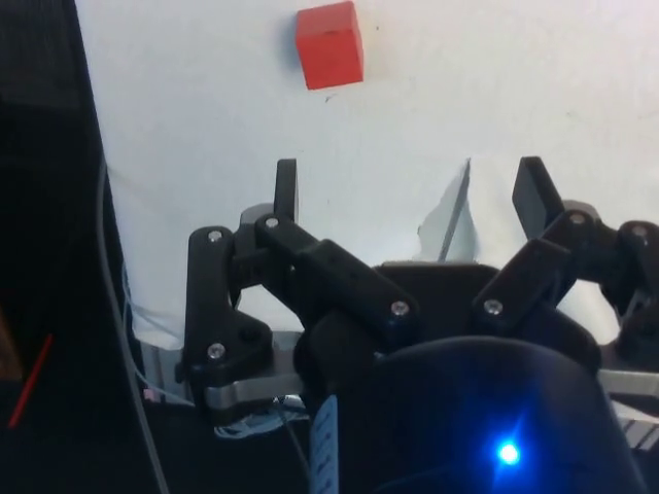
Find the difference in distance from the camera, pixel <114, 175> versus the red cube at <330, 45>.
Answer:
17.1 cm
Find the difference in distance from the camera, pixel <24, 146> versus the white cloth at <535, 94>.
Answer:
81.5 cm
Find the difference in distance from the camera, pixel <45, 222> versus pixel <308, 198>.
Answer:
57.0 cm
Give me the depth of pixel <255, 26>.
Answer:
55.7 cm
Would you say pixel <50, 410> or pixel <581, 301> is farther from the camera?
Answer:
pixel <50, 410>
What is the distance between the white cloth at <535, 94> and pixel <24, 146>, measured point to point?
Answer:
119.7 cm
